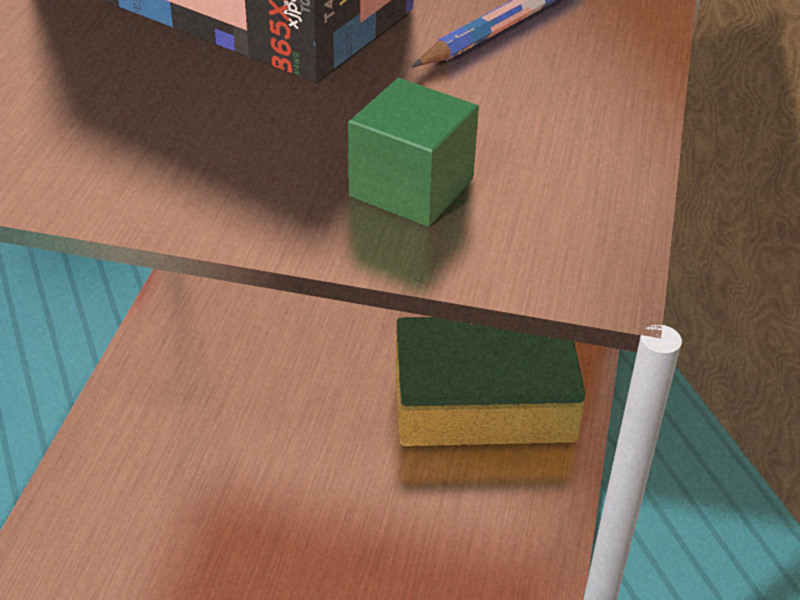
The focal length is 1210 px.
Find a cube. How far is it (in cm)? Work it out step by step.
Pixel: (412, 150)
Opposite edges: (389, 211), (432, 89)
Span in the image = sqrt((432 - 389)^2 + (211 - 89)^2) = 129 px
True span: about 3.8 cm
Distance = focal length * true span / span in the image = 1210 * 3.8 / 129 = 35.6 cm
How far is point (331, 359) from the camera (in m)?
0.644
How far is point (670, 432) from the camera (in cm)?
62.0
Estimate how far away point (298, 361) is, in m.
0.643
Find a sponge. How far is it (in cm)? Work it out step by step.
Pixel: (484, 385)
Opposite edges: (396, 381), (582, 381)
Span in the image = 582 - 396 = 186 px
True span: about 9.0 cm
Distance = focal length * true span / span in the image = 1210 * 9.0 / 186 = 58.5 cm
